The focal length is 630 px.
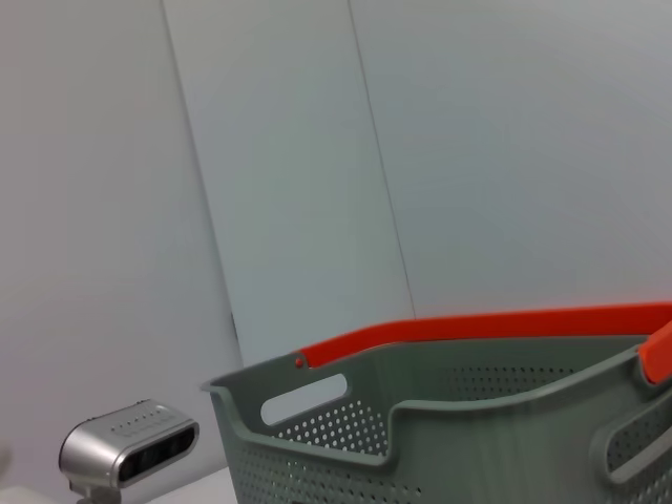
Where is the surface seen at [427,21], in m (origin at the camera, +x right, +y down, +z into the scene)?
(0.087, -0.237, 0.650)

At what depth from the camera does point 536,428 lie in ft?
1.08

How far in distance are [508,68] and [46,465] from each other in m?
0.76

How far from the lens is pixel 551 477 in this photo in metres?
0.33

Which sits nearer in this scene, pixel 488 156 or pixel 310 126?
pixel 488 156

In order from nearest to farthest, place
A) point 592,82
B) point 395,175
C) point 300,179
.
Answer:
point 592,82
point 395,175
point 300,179

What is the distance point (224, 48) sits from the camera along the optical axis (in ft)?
3.00

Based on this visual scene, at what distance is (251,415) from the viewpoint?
0.62 m

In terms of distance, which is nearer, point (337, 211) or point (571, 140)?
point (571, 140)

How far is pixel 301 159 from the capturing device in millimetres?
839

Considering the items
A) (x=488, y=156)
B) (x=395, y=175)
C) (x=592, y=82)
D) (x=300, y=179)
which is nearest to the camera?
(x=592, y=82)

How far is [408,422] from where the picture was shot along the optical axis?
0.35 meters

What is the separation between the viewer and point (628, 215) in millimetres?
529

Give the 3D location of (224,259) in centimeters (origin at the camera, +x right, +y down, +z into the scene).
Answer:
(-18.7, 0.7, 101.1)

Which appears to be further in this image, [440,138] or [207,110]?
[207,110]

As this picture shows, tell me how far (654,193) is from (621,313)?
0.329ft

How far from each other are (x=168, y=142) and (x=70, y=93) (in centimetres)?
14.9

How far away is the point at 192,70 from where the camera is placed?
0.97 meters

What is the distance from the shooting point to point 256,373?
63.2 cm

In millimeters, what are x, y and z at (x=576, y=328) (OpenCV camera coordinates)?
(204, 64, 558)

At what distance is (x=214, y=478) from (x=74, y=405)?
0.755 ft

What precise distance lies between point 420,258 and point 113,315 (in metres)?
0.47

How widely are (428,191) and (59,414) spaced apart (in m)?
0.58
